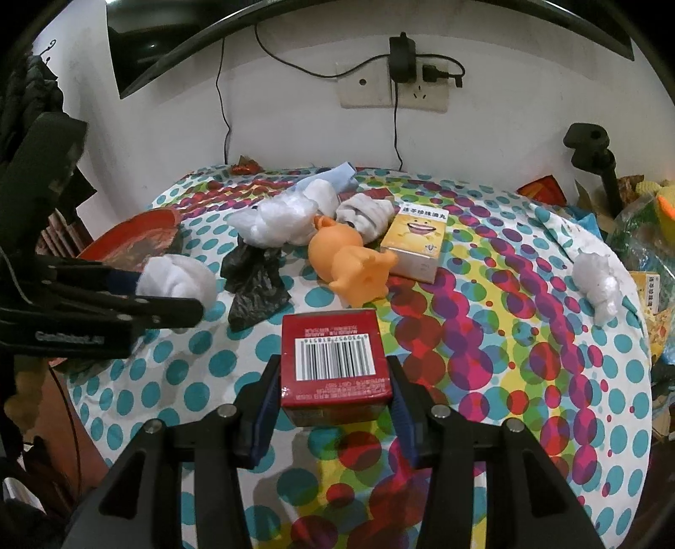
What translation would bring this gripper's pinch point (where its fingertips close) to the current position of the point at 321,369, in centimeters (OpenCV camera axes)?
(-0.5, -0.6, -2.9)

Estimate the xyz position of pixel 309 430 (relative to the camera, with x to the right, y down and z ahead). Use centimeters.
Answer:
(-1.5, 8.7, 14.5)

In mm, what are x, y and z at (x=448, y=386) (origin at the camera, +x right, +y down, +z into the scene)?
(77, 63, 153)

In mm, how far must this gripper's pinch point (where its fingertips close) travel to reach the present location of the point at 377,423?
54

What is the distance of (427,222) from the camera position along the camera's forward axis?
0.23 meters

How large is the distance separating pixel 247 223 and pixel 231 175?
37.4cm

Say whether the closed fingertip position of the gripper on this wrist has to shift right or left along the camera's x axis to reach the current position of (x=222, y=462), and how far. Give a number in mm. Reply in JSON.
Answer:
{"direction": "left", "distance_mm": 29}

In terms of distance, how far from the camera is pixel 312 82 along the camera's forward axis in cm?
32.8

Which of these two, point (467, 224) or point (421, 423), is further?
point (467, 224)

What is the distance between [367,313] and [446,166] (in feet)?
1.20

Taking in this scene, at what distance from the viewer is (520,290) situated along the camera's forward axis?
19.7 cm

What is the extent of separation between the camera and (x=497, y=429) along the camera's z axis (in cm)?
6.6

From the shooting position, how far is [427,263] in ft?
0.67

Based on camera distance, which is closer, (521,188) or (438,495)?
(438,495)

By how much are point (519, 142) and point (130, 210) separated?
1.31m

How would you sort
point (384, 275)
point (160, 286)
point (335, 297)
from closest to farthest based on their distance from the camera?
point (160, 286) → point (384, 275) → point (335, 297)

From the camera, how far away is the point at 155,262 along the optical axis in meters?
0.15

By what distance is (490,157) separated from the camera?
313 millimetres

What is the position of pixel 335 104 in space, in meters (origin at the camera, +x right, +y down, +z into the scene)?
(0.005, -0.310, 0.350)

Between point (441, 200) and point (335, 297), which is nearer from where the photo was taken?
point (335, 297)

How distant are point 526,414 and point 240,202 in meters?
0.45

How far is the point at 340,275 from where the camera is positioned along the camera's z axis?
0.604ft

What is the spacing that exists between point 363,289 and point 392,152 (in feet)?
1.01

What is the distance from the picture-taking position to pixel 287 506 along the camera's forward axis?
4.35 inches

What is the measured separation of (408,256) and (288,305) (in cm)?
10.9

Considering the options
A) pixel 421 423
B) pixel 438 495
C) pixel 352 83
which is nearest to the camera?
pixel 438 495

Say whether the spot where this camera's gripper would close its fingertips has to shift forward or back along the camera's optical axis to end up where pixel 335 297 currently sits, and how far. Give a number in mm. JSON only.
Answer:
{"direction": "forward", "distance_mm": 92}
